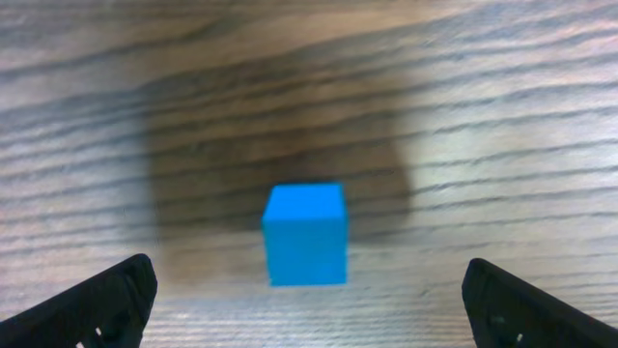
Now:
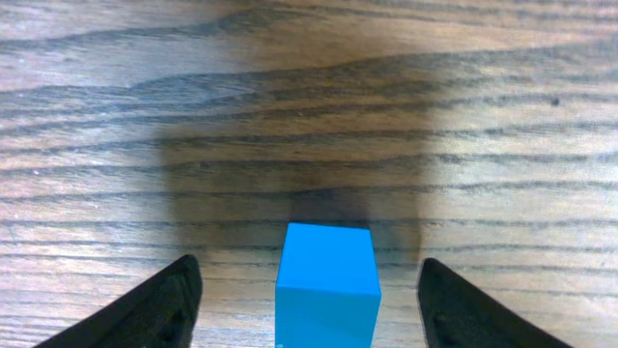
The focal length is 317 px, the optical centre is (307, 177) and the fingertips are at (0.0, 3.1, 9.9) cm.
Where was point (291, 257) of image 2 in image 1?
[276, 204]
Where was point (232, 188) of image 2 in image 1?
[225, 162]
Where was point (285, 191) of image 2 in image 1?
[268, 159]
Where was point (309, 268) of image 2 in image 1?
[291, 209]
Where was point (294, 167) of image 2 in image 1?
[272, 137]
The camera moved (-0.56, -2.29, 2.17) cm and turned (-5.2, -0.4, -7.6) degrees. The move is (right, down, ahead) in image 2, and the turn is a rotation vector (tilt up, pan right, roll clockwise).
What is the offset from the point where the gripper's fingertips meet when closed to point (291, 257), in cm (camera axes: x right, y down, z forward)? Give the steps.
In image 1: (276, 204)
Lens distortion: small
With the camera's turn undone = (276, 204) rotated by (5.2, 0.4, 7.6) degrees = (277, 171)
Disparity in y = 171 − 257 = -86 px
Pixels from centre = 171 − 177 = -6 px
Depth = (focal length × move down − pixels from centre × move ahead) ÷ disparity = (317 × (-2.29) − (-6) × 2.17) ÷ (-86) = (-725.93 − (-13.02)) ÷ (-86) = -712.91 ÷ (-86) = 8.3 cm
Right of the camera = (x − centre x) × depth ÷ focal length = (291 − 307) × 8.3 ÷ 317 = -0.4 cm
Down from the camera = (y − centre y) × depth ÷ focal length = (257 − 177) × 8.3 ÷ 317 = 2.1 cm
Offset = (right, down, depth) − fingertips = (-0.4, 2.1, 8.3) − (0.0, 3.1, 9.9) = (-0.4, -1.0, -1.6) cm
Would closing now pinch that exact spot? maybe
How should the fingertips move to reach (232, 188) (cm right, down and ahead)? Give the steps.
In image 1: (225, 162)
Lens distortion: small
With the camera's turn undone = (225, 162) rotated by (5.2, 0.4, 7.6) degrees = (231, 122)
Disparity in y = 122 − 188 = -66 px
Pixels from centre = 122 − 177 = -55 px
Depth = (focal length × move down − pixels from centre × move ahead) ÷ disparity = (317 × (-2.29) − (-55) × 2.17) ÷ (-66) = (-725.93 − (-119.35)) ÷ (-66) = -606.58 ÷ (-66) = 9.2 cm
Right of the camera = (x − centre x) × depth ÷ focal length = (232 − 307) × 9.2 ÷ 317 = -2.2 cm
Down from the camera = (y − centre y) × depth ÷ focal length = (188 − 177) × 9.2 ÷ 317 = 0.3 cm
Offset = (right, down, depth) − fingertips = (-2.2, 0.3, 9.2) − (0.0, 3.1, 9.9) = (-2.2, -2.8, -0.7) cm
Would closing now pinch that exact spot? no
